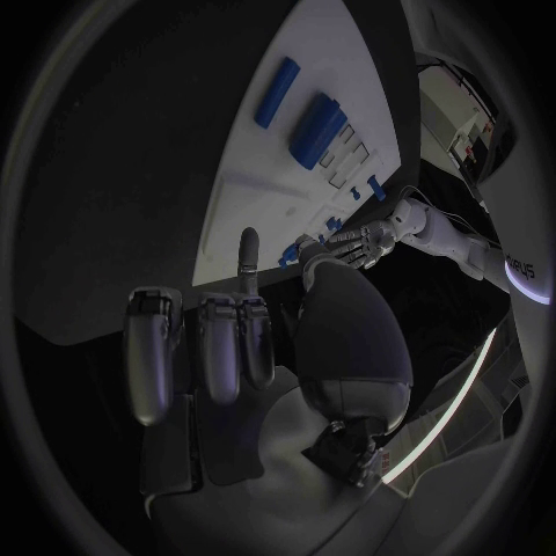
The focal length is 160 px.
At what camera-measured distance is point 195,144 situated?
0.104m

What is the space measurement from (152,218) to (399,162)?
47.8 cm

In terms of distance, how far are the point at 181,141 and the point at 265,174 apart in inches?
3.84

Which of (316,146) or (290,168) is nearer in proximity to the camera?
(316,146)

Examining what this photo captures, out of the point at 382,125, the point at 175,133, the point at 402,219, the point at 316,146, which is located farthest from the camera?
the point at 402,219

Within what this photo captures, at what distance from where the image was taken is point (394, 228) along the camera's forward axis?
353 millimetres

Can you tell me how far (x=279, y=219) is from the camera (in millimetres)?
243

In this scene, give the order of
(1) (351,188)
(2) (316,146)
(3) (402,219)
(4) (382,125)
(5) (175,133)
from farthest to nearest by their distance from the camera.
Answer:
(3) (402,219) > (1) (351,188) > (4) (382,125) > (2) (316,146) > (5) (175,133)

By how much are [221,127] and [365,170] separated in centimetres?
25.4

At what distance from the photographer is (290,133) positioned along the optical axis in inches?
5.34

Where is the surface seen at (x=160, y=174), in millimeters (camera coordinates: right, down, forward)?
(-102, -74, 106)

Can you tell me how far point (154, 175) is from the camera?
10.3 cm

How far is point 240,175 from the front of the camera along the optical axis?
152 mm

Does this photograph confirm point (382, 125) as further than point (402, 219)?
No

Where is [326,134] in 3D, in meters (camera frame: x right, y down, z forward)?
(0.048, -0.106, 0.117)

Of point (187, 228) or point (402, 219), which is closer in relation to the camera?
point (187, 228)

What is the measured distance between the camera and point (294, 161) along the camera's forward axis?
0.169m

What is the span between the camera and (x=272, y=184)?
18.4 centimetres

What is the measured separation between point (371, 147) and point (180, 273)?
36.5 centimetres

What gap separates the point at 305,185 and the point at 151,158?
0.640ft

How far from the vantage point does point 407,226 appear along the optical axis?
331mm

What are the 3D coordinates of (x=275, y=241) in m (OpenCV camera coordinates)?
(0.002, -0.057, 0.306)

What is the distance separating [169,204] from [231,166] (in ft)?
0.236
